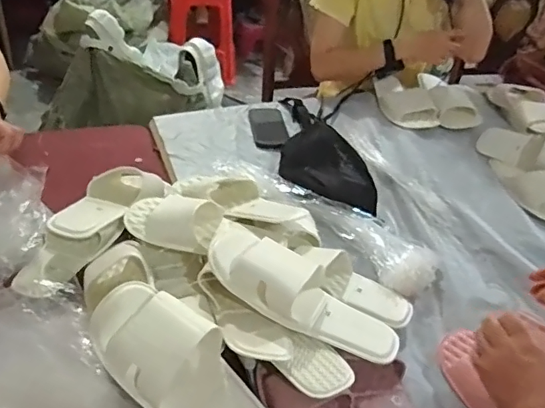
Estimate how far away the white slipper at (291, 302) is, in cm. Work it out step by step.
Edges: (209, 246), (398, 349)
True size across the line of sight ≈ 28.8 cm
Size in pixels = √((398 − 209)² + (349 − 246)²) = 215 px
Focal length ≈ 490 px
Distance = focal length × true size ÷ size in pixels = 490 × 28.8 ÷ 215 = 65.6 cm
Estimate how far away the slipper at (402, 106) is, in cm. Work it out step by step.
Edges: (378, 106), (436, 106)
True size across the line of sight ≈ 14.2 cm
Size in pixels = 436 − 378 = 58 px
Distance = focal length × true size ÷ size in pixels = 490 × 14.2 ÷ 58 = 120.0 cm
